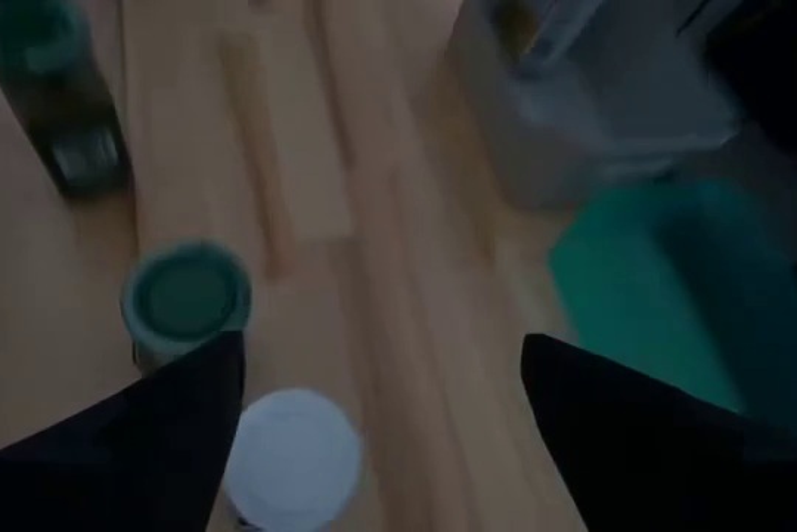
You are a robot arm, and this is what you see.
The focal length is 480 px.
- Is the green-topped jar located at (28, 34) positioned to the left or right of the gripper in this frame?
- Left
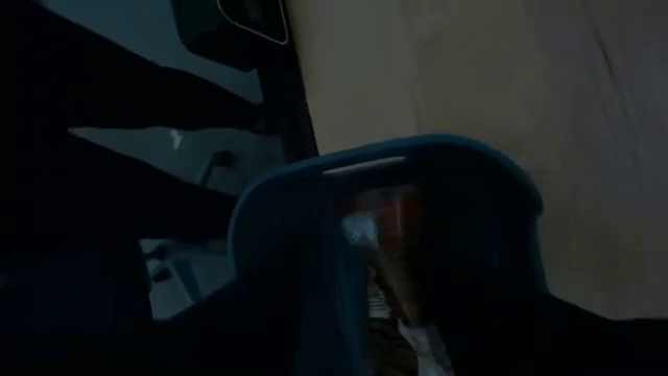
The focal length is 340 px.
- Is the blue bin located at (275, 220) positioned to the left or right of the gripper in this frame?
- Left
